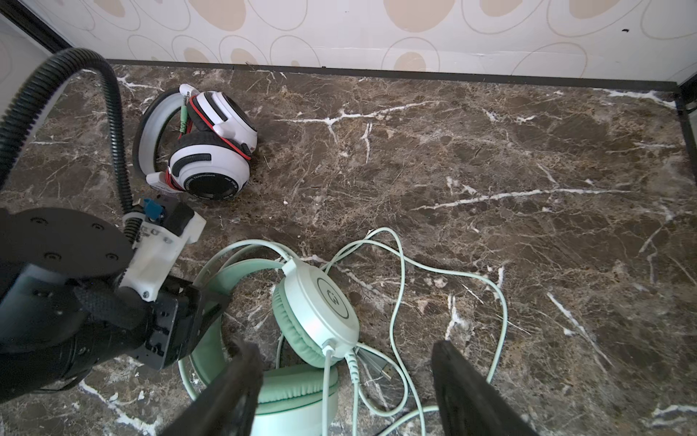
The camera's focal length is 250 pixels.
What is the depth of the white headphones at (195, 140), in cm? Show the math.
Physical size ≈ 13.2 cm
Opposite edges: (184, 191), (207, 91)
Size in pixels = √((207 - 184)² + (191 - 91)²) = 103 px
Depth = focal length × physical size / size in pixels = 250 × 13.2 / 103 = 32.0 cm
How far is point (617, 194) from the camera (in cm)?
31.8
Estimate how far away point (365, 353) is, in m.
0.298
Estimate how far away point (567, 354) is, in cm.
27.2
